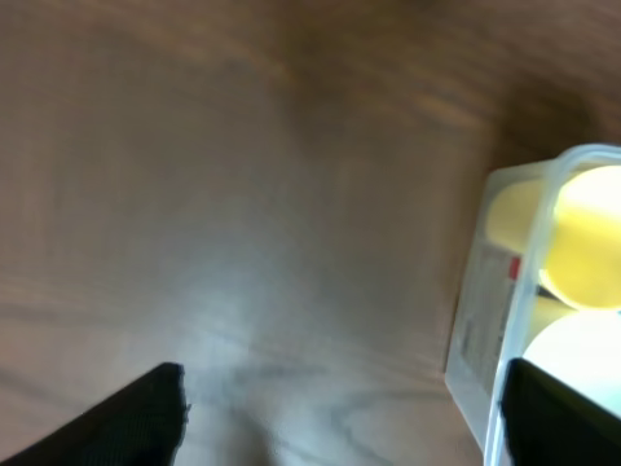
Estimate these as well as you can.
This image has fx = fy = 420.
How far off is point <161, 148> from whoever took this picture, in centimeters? 27.3 centimeters
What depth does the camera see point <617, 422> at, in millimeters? 62 millimeters
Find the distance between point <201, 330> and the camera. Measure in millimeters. 292 millimeters
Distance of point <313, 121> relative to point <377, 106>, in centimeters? 4.3 centimeters
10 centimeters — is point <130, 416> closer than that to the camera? yes
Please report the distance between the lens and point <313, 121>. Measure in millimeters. 275 millimeters
